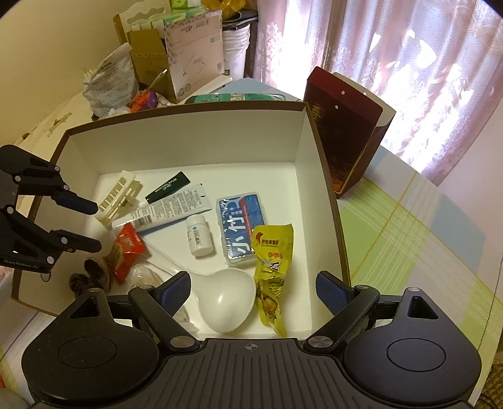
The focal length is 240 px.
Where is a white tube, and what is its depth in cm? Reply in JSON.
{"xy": [191, 200], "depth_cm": 30.8}
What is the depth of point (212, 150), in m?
0.312
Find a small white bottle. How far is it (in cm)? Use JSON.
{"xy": [198, 232], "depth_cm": 27.0}
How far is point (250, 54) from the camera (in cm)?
124.4
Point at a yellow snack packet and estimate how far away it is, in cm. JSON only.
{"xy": [271, 242], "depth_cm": 22.9}
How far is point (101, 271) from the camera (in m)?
0.239
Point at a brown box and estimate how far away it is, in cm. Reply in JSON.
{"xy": [351, 118], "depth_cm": 22.5}
